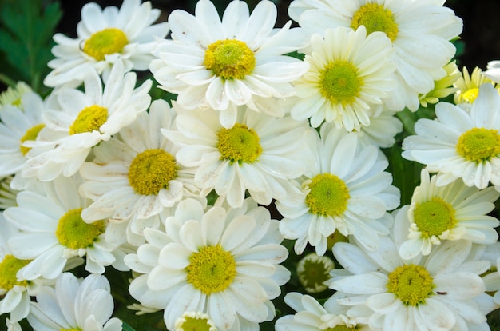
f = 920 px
How far from the camera would you say the yellow-green disc floret at <229, 59> is?
Answer:
roughly 308 mm
What's the depth to the white flower with yellow disc at <136, 177>?
Answer:
roughly 319 mm
Camera distance of pixel <449, 163>?
Answer:
roughly 311 mm
Camera-to-white chrysanthemum flower at <243, 153> range?
Answer:
roughly 306 mm
distance from camera to pixel <307, 154>?
Answer:
roughly 310 mm
